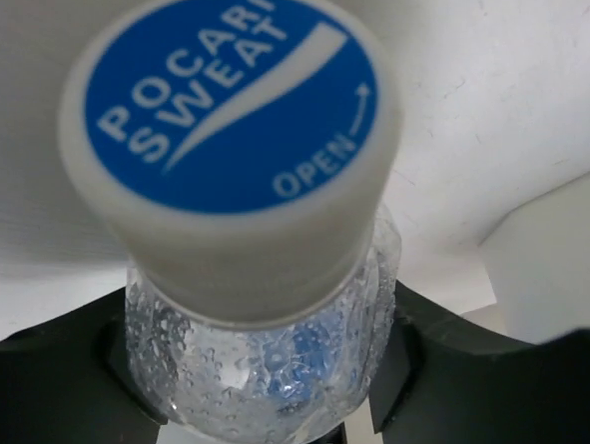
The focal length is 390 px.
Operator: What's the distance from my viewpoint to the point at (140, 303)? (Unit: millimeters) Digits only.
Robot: 78
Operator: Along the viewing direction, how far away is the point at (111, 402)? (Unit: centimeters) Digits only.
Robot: 7.9
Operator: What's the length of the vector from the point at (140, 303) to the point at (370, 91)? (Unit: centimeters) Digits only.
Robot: 5.9
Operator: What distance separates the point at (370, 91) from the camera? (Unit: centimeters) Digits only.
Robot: 5.4
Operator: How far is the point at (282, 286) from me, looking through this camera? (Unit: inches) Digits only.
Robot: 2.4
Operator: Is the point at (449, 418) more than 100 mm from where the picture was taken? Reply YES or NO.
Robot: NO.
